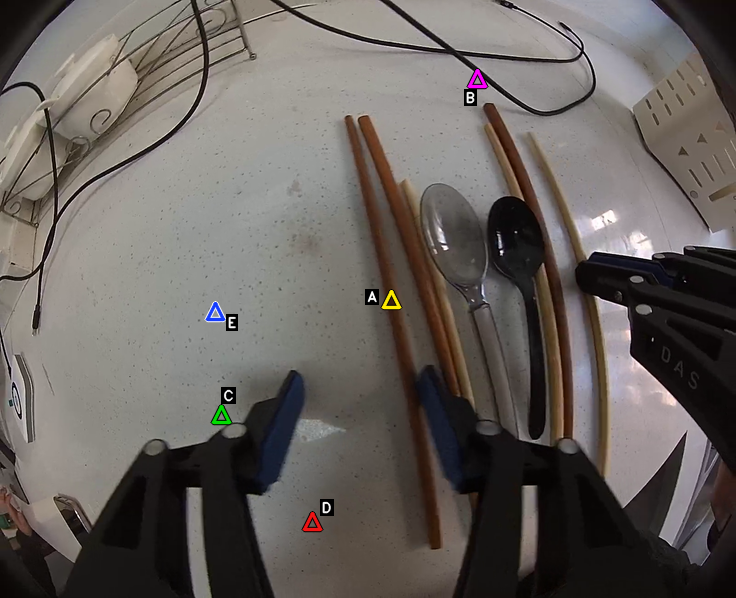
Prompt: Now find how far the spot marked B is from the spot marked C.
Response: roughly 0.273 m

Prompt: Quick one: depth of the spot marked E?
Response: roughly 0.129 m

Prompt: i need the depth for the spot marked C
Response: roughly 0.124 m

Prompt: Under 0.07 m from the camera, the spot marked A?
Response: no

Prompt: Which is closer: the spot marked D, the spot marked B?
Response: the spot marked D

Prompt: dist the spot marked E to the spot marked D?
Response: roughly 0.123 m

